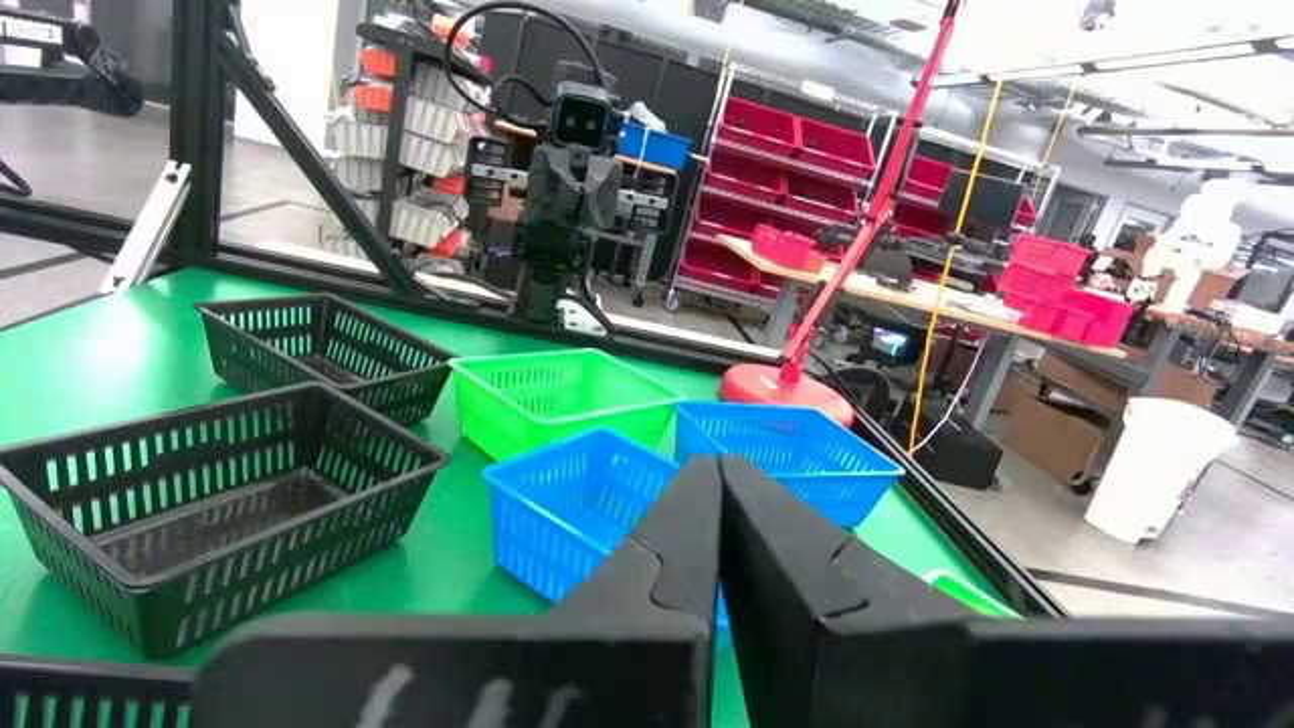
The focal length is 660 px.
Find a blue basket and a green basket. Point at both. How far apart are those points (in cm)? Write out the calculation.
Blue basket: pixel (793, 441), depth ≈ 57.3 cm
Green basket: pixel (546, 395), depth ≈ 54.6 cm
Offset across the image ≈ 21.5 cm
Depth offset = 57.3 - 54.6 = 2.7 cm
Total distance = √(offset across the image² + depth offset²) = √(21.5² + 2.7²) = 21.7 cm
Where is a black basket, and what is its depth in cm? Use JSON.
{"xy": [195, 508], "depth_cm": 33.3}
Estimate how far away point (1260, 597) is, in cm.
265.0
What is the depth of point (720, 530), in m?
0.080
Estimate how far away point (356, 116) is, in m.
2.436
